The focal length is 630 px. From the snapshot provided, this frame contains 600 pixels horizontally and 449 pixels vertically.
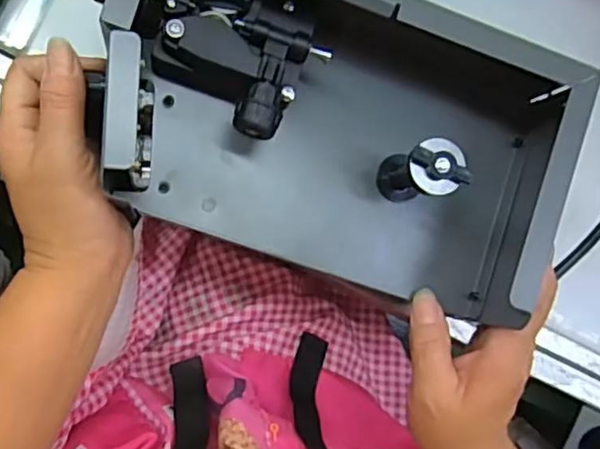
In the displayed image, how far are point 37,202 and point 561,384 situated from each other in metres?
0.41

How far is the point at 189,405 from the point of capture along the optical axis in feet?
1.41

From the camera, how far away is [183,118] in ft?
1.19

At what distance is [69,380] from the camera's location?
13.35 inches

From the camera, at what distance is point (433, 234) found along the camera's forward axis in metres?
0.40

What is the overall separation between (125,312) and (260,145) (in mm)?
187

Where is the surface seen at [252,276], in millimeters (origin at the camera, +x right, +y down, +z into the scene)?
(-41, 44, 522)

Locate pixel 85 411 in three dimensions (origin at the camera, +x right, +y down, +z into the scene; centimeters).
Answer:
(-14.4, 12.6, 40.8)

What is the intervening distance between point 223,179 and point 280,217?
0.04 metres

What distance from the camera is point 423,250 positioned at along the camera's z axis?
396 millimetres

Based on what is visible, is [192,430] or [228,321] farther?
[228,321]

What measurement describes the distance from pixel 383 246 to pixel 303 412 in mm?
147

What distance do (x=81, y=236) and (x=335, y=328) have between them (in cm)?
26.5

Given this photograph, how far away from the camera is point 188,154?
0.36 meters

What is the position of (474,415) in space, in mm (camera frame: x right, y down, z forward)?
(100, 111, 369)

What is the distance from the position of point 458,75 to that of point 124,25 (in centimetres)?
21.2

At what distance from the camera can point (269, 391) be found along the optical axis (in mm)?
479

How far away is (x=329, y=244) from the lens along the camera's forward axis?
0.38 m

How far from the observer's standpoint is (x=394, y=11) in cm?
32.6
